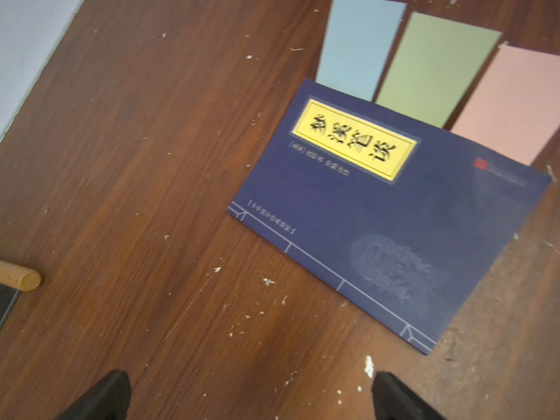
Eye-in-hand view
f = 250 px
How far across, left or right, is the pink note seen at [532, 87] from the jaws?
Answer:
Right 20.6 centimeters.
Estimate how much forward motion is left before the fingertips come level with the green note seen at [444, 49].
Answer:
18.1 centimeters.
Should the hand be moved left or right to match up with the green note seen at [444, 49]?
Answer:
Right.
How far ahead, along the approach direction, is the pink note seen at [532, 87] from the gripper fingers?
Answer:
14.2 centimeters.
